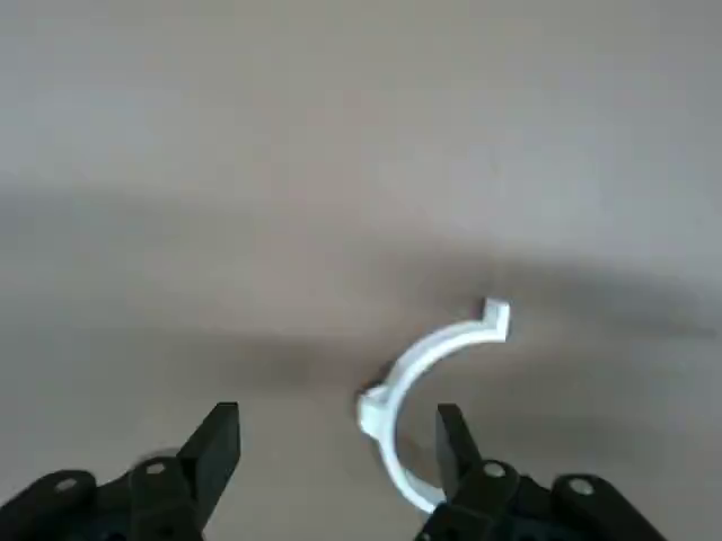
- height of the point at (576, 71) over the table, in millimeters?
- 0 mm.
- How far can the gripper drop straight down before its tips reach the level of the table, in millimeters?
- 108 mm.
